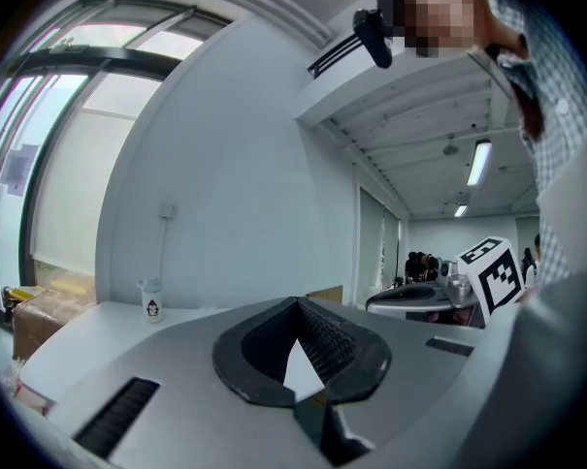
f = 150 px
What is the distance between the camera and pixel (287, 196), in cm? Leave out the unit.
Answer:
116.1
So how far away from us is pixel (276, 240) in this picture, in cm? Leave out the unit.
Answer:
107.8
Give me the depth of pixel (265, 189). Answer in cm. Leave out the unit.
Answer:
103.1
What distance is pixel (379, 143) from the camera at, in cm? Leave out the unit.
Answer:
172.2
Distance of pixel (231, 182) from the lens, in cm? Leave out the unit.
Answer:
87.3
